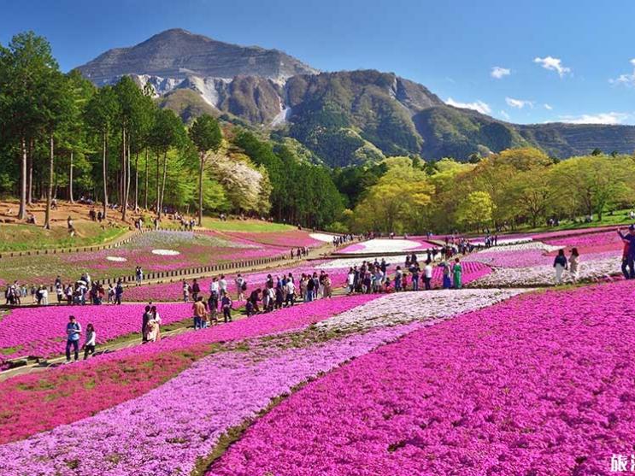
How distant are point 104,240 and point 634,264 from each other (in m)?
52.6

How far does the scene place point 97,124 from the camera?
65314 mm

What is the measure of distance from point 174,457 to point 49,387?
9667 mm

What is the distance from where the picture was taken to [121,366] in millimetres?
19669

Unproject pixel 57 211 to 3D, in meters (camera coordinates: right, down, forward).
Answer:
(-32.89, -3.34, 62.98)

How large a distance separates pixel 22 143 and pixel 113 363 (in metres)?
44.8

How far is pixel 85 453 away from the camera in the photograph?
453 inches

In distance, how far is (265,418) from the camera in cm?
1298

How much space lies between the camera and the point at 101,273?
4722 centimetres

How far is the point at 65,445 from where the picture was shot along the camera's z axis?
476 inches

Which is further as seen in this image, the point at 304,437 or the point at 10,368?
the point at 10,368

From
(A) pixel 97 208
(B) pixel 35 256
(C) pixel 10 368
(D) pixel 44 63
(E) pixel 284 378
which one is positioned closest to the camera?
(E) pixel 284 378

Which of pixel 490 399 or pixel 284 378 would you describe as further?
pixel 284 378

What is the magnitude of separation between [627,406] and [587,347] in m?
3.91

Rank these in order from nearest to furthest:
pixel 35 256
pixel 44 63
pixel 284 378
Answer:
pixel 284 378
pixel 35 256
pixel 44 63

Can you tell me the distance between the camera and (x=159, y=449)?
11.4m

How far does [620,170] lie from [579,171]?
5.84 metres

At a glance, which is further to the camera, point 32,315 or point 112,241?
point 112,241

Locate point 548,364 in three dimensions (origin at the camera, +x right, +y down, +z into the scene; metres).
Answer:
(6.15, 3.37, 13.32)

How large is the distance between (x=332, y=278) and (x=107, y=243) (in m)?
28.6

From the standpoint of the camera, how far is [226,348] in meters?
21.5

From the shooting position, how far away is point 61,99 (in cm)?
5388

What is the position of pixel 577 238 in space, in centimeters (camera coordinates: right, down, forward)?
(2741, 1, 5275)
